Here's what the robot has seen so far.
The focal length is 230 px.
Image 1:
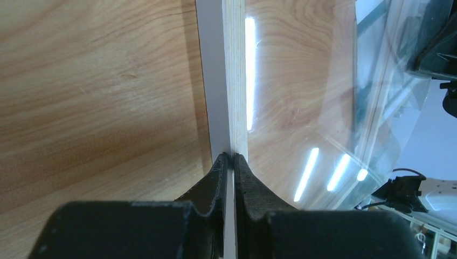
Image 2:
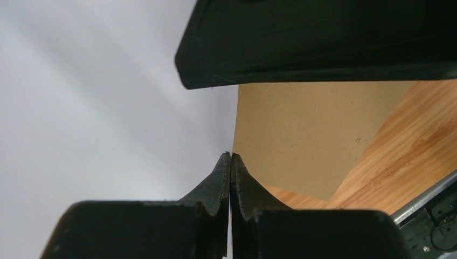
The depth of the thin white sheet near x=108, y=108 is 212 mm.
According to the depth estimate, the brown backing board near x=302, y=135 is 241 mm from the camera.
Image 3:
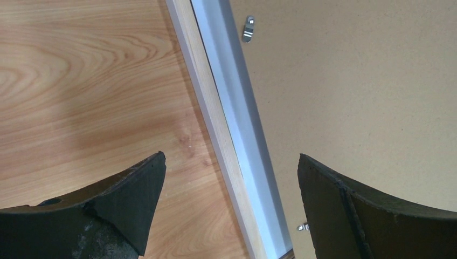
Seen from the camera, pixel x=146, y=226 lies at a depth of 117 mm.
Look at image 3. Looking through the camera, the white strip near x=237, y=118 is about 262 mm away.
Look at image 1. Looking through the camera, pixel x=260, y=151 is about 208 mm away.
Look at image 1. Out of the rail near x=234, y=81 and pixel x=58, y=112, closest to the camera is pixel x=58, y=112.
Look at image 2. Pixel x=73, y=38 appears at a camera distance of 192 mm.
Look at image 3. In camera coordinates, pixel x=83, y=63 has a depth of 190 mm.
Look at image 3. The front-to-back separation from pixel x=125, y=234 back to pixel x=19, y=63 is 79 mm.
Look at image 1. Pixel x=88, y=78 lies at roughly 94 mm from the camera.
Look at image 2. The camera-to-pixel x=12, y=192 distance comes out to 221 mm.
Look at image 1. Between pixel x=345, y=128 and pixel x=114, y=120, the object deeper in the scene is pixel x=345, y=128.
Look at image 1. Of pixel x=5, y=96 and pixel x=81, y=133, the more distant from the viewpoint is pixel x=81, y=133.
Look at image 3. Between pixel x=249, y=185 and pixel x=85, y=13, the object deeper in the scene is pixel x=249, y=185.
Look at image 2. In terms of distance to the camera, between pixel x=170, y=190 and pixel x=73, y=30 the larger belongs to pixel x=170, y=190.
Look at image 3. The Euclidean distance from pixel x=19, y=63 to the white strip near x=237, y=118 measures 191 mm.
